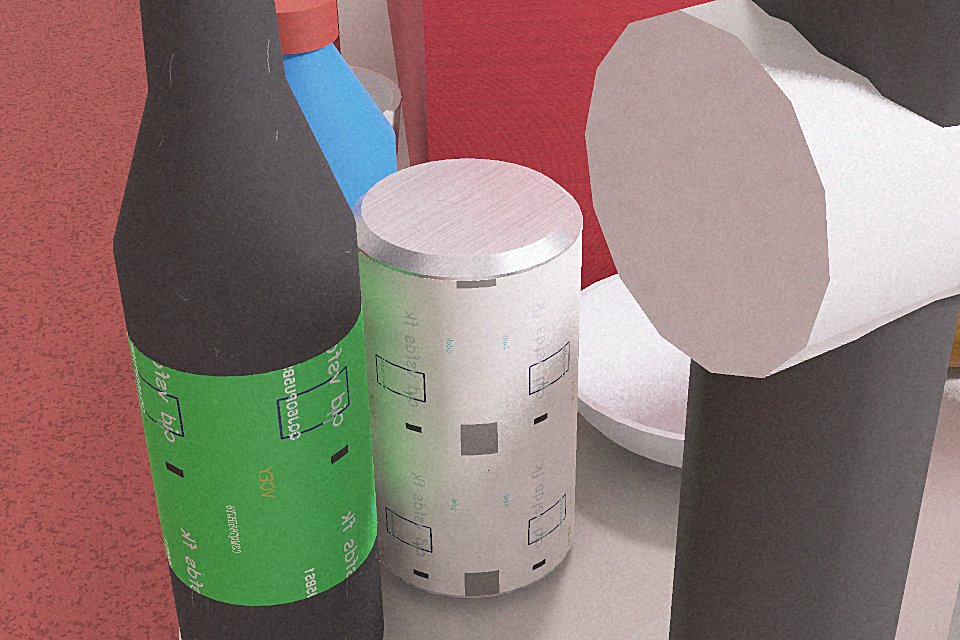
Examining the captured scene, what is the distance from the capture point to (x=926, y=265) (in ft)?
0.81

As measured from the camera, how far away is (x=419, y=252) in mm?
379

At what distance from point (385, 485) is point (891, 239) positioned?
22.3cm

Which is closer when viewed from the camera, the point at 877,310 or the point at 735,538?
the point at 877,310

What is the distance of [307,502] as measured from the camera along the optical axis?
1.216 ft

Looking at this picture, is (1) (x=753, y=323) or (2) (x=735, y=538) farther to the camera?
(2) (x=735, y=538)

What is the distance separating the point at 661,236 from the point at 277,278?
104mm

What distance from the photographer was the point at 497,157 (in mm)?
522

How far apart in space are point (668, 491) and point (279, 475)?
6.63 inches

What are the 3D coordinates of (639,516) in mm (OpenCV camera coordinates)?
(53, 65, 474)

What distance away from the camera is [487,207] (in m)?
0.40

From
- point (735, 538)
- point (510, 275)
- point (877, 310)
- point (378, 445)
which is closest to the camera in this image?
point (877, 310)

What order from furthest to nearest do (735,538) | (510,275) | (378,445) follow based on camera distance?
(378,445) > (510,275) > (735,538)

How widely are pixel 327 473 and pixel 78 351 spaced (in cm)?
140.2

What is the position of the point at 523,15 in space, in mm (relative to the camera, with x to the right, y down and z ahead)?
(15, -105, 494)

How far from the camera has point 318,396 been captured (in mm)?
357

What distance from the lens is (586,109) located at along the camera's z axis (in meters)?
0.52

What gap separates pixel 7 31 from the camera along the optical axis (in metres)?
2.58

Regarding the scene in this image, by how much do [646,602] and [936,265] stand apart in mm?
216

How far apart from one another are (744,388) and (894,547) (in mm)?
53

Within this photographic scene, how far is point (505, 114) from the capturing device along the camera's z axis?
1.685ft

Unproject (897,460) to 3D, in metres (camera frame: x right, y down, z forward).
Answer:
(0.083, 0.028, 0.285)

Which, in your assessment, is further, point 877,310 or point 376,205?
point 376,205
